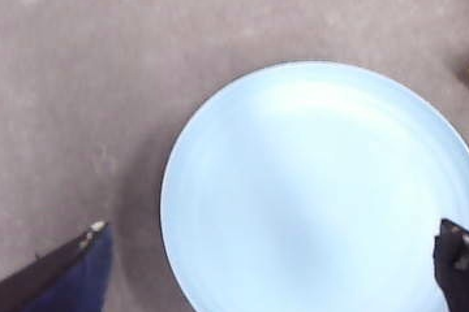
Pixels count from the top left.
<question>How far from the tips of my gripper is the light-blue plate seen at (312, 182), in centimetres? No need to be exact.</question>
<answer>27cm.</answer>
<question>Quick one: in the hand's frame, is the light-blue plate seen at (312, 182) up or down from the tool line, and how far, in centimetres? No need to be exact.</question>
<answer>10cm down.</answer>
